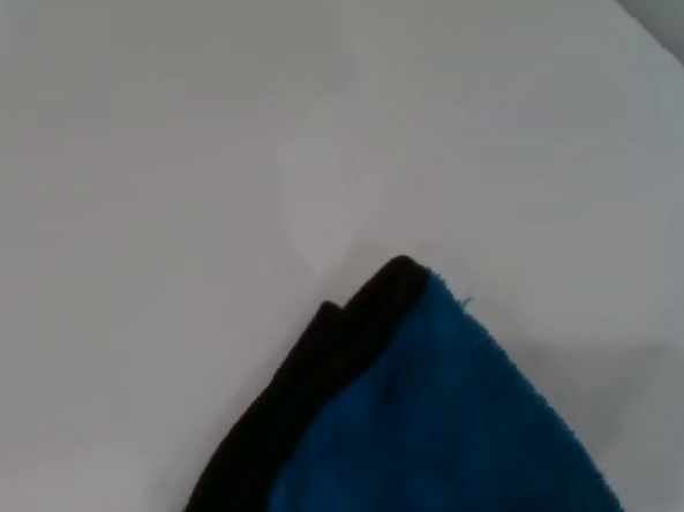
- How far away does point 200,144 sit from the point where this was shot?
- The estimated depth of point 200,144 from the camera is 19.8 centimetres.
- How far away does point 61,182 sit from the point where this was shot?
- The estimated depth of point 61,182 from the camera is 18.6 centimetres.
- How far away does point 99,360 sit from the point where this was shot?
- The estimated depth of point 99,360 from the camera is 17.2 centimetres.
